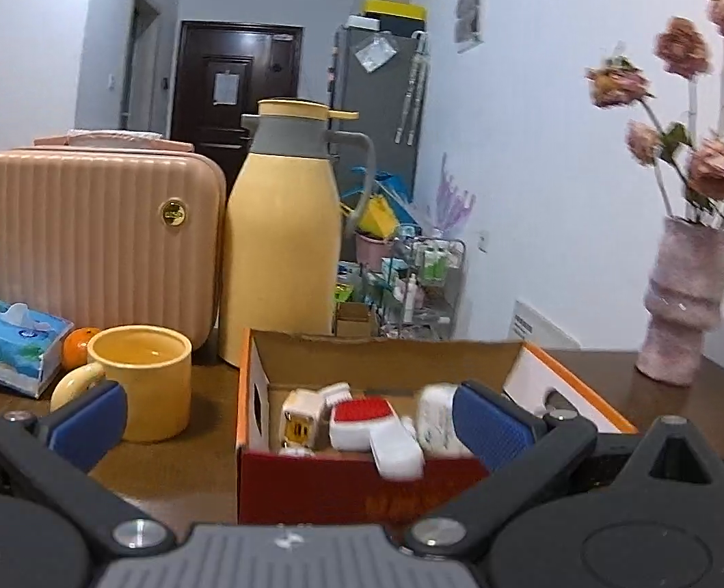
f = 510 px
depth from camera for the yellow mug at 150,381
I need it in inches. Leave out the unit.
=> 15.5
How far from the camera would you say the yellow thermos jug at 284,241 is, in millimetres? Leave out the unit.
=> 554
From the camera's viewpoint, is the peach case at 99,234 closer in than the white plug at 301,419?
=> No.
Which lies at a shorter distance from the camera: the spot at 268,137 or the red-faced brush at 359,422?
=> red-faced brush at 359,422
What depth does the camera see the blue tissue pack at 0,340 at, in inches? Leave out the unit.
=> 15.9
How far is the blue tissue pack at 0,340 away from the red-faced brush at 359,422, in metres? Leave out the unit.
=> 0.348
